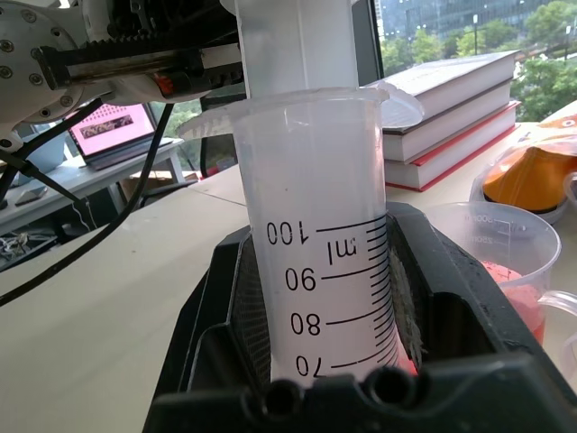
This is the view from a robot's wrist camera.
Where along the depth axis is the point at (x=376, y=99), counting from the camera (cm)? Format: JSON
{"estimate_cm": 7.5}
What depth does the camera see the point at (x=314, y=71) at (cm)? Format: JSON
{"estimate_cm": 7.7}
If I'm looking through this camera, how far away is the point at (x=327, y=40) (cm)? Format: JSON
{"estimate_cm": 7.6}
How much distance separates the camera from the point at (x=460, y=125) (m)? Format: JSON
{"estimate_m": 0.447}
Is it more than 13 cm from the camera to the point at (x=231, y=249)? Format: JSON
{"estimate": false}
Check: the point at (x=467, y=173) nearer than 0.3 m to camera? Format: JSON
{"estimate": false}
